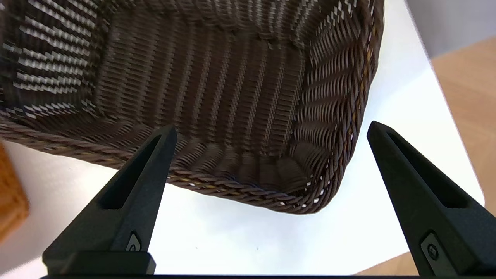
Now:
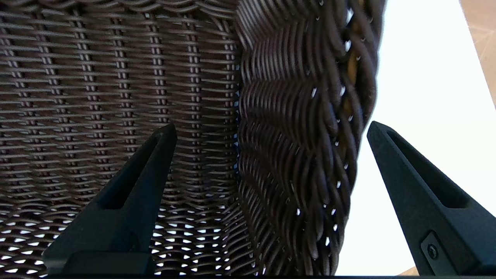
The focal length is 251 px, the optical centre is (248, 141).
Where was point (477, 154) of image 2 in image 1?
[456, 178]
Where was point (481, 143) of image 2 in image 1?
[458, 170]
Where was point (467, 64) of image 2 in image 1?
[442, 111]
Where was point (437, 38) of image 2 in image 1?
[421, 90]
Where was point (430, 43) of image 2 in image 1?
[417, 93]
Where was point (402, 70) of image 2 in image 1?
[398, 106]
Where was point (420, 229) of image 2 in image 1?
on the gripper
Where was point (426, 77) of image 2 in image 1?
[415, 114]
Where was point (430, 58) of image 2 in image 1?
[417, 102]
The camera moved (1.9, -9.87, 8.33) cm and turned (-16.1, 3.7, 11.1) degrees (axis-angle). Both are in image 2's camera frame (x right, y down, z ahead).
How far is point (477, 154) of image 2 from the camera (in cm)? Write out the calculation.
In image 1: (456, 178)
Lens distortion: small
Without the rotation = (456, 178) rotated by (16.1, -3.7, -11.1) degrees = (430, 69)
Disparity in y = 69 - 154 = -85 px
Pixels from centre = 69 - 141 = -72 px
Depth = (focal length × move down - pixels from centre × move ahead) / disparity = (251 × (-9.87) - (-72) × 8.33) / (-85) = (-2477.37 - (-599.76)) / (-85) = -1877.61 / (-85) = 22.1 cm
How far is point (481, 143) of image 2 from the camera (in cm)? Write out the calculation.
In image 1: (458, 170)
Lens distortion: small
Without the rotation = (458, 170) rotated by (16.1, -3.7, -11.1) degrees = (432, 61)
Disparity in y = 61 - 143 = -82 px
Pixels from centre = 61 - 141 = -80 px
Depth = (focal length × move down - pixels from centre × move ahead) / disparity = (251 × (-9.87) - (-80) × 8.33) / (-82) = (-2477.37 - (-666.4)) / (-82) = -1810.97 / (-82) = 22.1 cm
